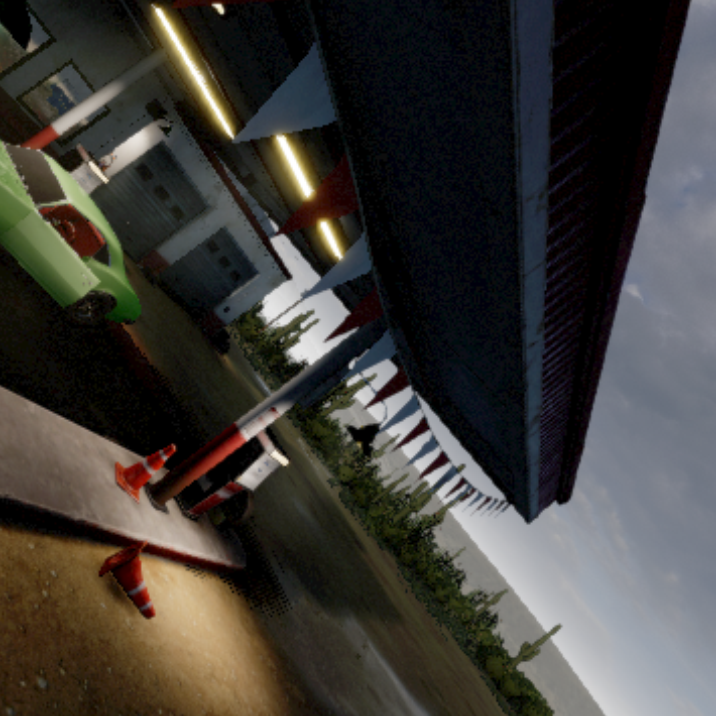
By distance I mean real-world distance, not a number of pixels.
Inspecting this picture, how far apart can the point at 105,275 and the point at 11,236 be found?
1.80 metres

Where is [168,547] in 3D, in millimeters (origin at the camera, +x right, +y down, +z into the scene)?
(-2241, 2183, 7699)

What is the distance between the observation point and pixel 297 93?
6.94ft

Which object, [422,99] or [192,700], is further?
[192,700]

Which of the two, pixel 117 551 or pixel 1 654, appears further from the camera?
pixel 117 551

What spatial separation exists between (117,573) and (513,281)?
4.75m

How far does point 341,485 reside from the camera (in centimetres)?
4936

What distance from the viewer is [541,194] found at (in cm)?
302

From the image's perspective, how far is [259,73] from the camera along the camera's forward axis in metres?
6.98

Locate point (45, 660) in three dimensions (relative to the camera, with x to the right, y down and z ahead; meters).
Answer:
(-2.22, 2.11, 4.67)

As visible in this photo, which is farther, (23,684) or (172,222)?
(172,222)

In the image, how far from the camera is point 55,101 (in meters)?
14.7

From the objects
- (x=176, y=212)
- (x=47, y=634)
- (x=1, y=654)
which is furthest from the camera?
(x=176, y=212)

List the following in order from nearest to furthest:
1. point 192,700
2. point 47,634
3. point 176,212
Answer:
point 47,634 → point 192,700 → point 176,212

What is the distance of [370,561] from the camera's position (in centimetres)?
2839

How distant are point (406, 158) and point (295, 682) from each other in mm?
7378

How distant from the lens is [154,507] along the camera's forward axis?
7949 mm

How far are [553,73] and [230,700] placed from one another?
667 cm

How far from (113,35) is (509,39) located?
50.0ft

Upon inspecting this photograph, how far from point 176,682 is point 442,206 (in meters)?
4.88

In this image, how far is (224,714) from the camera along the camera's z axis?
6.56m

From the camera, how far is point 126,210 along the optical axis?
19.6 meters

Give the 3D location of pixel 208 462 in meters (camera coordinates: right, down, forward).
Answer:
(-1.89, 1.28, 8.15)
